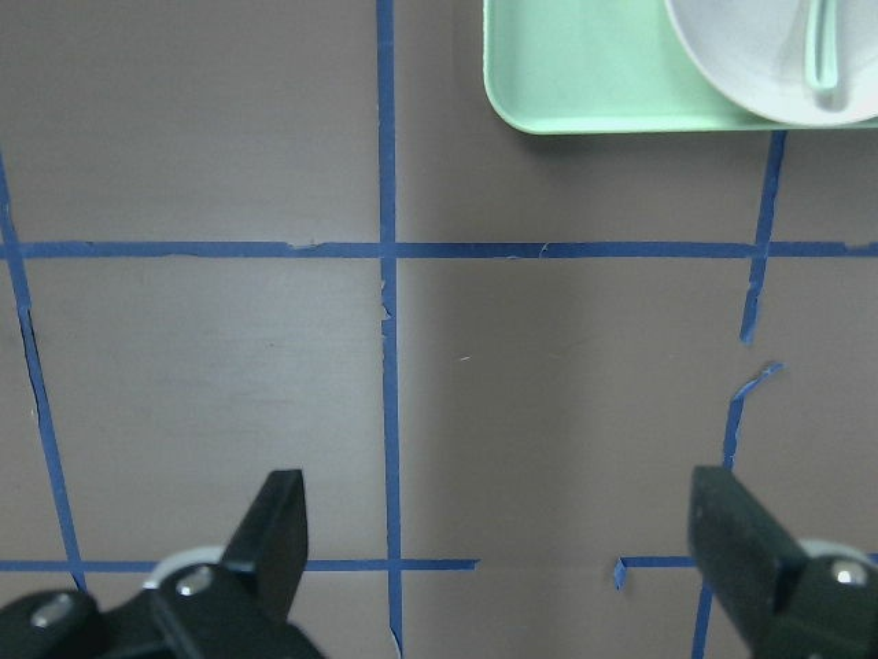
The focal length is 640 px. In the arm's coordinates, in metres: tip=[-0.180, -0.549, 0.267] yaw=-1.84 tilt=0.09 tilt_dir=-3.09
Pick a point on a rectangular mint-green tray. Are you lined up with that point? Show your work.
Rectangular mint-green tray: pixel (571, 65)
Going straight down, the gripper lands at: (465, 269)
Offset right in the image ≈ 0.065 m
Offset up in the image ≈ 0.121 m
Image right, in the arm's axes = (cos(yaw), sin(yaw)) = (cos(-1.84), sin(-1.84)) = (-0.266, -0.964)
Image up, in the arm's axes = (-sin(yaw), cos(yaw)) = (0.964, -0.266)
Move = offset right · image right + offset up · image up = 0.065 · (-0.266, -0.964) + 0.121 · (0.964, -0.266) = (0.099, -0.095) m
Target = tip + move = (-0.180, -0.549) + (0.099, -0.095) = (-0.081, -0.644) m
Distance to move = √(0.099² + (-0.095)²) = 0.137 m
Lined up (within 0.02 m)? 0.137 ≥ 0.02, so no
